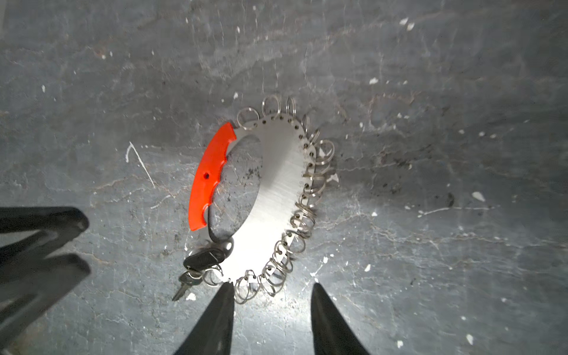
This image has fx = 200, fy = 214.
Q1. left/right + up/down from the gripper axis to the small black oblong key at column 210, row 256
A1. Move the gripper 6.8 cm left and 7.4 cm down.

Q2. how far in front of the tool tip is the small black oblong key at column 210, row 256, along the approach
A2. 8.9 cm from the fingertips.

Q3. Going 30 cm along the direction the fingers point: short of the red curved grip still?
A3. no

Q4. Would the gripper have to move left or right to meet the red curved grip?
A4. I'm going with left.

